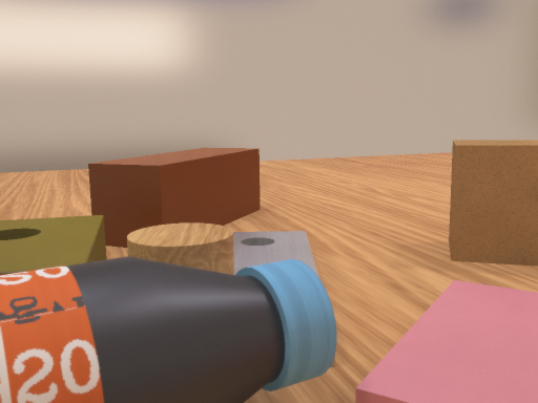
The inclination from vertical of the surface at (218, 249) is 0 degrees.
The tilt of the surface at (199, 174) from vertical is 0 degrees.
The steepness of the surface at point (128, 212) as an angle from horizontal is 90 degrees.
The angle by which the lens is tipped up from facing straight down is 81 degrees.
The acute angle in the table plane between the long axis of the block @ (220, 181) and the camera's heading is 22 degrees.
